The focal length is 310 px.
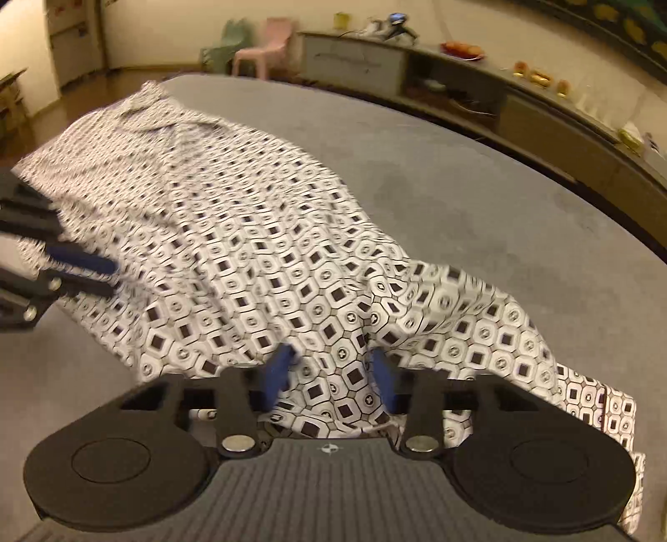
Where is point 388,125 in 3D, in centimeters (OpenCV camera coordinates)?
(7.7, -22.1, 39.6)

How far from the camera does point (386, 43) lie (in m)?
1.24

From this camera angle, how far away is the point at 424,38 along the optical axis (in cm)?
138.6

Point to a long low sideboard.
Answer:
[458,84]

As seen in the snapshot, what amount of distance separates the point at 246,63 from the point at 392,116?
92.17 inches

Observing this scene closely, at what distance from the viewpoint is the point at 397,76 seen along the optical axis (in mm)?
1349

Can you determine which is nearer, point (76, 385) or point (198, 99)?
point (76, 385)

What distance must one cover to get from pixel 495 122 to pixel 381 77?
647mm

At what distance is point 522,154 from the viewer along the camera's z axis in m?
1.24

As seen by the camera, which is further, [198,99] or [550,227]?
[198,99]

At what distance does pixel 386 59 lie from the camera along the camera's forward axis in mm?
1308

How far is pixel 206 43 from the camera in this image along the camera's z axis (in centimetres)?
215.2

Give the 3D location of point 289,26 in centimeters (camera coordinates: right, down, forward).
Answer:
(-33.8, -191.9, 173.9)

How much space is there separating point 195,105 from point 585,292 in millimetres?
610

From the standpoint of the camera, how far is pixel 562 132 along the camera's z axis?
102.5cm

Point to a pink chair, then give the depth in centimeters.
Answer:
(267, 45), 191.0 centimeters

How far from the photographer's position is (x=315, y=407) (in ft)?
0.42

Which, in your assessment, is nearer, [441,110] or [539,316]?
[539,316]

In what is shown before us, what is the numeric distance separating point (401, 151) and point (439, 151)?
0.187ft
